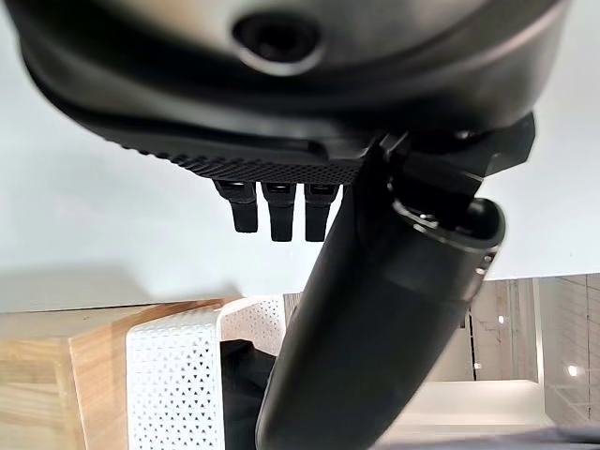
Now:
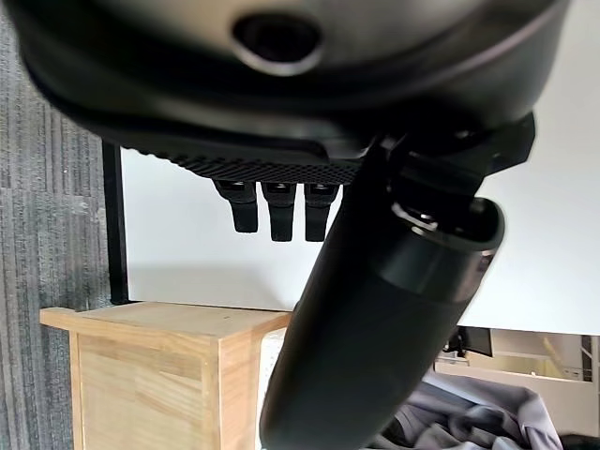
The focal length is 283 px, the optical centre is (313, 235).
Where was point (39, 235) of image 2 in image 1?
out of view
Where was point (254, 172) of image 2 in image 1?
on the gripper
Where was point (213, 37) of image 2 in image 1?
on the gripper
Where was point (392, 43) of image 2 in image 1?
on the gripper
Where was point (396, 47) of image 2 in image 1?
on the gripper
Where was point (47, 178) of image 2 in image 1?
out of view
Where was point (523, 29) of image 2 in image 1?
on the gripper
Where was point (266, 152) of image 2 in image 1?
on the gripper
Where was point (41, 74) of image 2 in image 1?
on the gripper
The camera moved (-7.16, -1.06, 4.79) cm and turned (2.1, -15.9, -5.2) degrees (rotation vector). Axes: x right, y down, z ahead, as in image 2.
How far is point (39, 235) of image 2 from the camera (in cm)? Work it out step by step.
In image 1: out of view, so can't triangulate
Depth: about 50.3 cm
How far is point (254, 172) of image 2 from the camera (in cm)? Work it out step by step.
In image 1: it moves with the camera, so can't triangulate
Depth: about 8.4 cm
